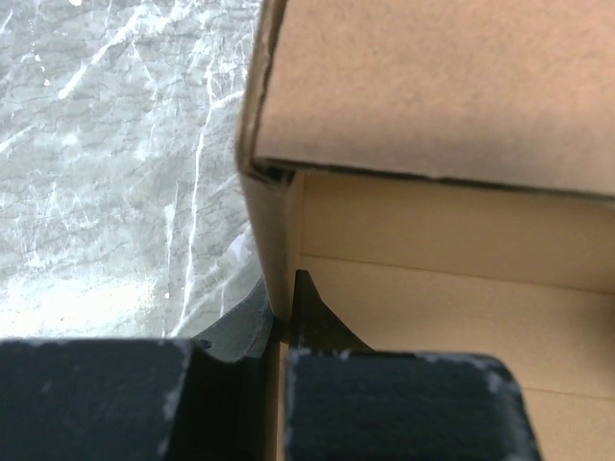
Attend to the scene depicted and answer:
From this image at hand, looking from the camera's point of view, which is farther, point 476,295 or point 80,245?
point 476,295

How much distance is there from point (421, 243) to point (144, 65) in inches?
7.73

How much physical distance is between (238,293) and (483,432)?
194 mm

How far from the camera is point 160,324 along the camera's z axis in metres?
0.20

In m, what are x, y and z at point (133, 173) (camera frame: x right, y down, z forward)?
(-0.098, -0.034, 0.211)

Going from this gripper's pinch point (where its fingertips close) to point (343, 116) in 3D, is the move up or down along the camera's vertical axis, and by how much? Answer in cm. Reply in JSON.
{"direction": "up", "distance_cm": 3.4}

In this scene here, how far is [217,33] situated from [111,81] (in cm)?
7.9

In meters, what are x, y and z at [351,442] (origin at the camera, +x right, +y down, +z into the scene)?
(0.004, 0.016, 0.029)

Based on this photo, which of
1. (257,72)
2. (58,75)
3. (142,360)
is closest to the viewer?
(142,360)

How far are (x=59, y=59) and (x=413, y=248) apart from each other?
8.94 inches

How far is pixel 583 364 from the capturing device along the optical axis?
220 mm

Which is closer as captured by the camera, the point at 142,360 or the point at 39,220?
the point at 142,360

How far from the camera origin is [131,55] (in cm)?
22.9

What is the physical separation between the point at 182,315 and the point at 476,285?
170mm

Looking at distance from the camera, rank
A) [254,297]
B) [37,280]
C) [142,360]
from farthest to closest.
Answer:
[37,280] > [254,297] > [142,360]

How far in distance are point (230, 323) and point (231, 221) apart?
139mm

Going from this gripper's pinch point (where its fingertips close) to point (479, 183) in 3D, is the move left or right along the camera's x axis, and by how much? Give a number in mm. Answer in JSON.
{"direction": "right", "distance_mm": 29}

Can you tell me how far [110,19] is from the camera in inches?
9.05

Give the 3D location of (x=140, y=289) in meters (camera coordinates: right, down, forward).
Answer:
(-0.087, 0.030, 0.198)

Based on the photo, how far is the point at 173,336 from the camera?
0.20 m

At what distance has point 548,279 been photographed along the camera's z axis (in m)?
0.22

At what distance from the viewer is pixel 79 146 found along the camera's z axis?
0.673 ft

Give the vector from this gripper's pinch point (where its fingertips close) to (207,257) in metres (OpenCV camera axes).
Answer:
(-0.051, -0.004, 0.065)

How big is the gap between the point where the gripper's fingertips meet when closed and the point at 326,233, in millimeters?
48

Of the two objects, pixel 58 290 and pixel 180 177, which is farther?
pixel 180 177

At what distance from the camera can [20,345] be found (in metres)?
0.03

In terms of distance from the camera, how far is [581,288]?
229 millimetres
